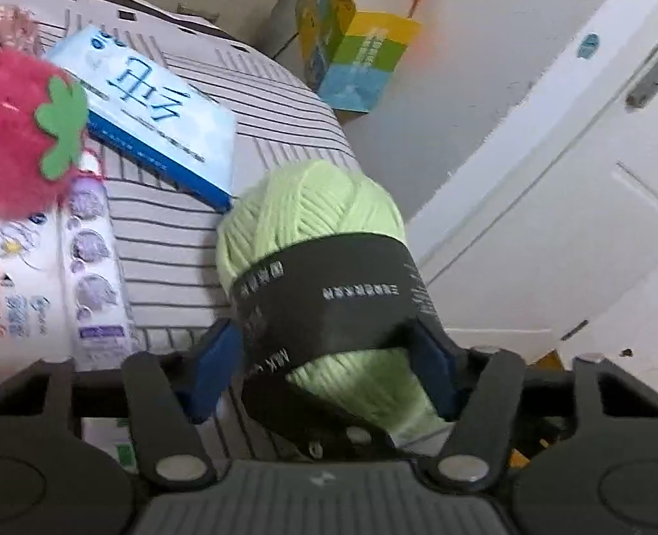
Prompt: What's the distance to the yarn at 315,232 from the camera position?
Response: 17.0 centimetres.

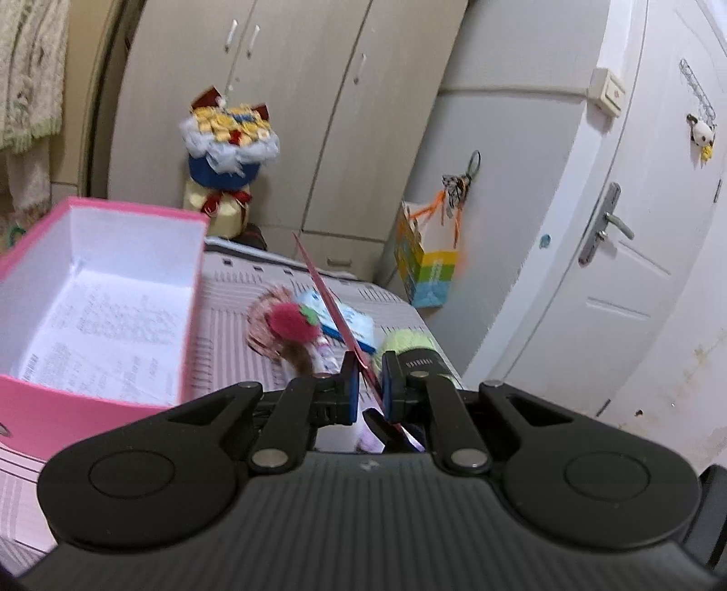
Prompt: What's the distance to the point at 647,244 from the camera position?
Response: 77.5 centimetres.

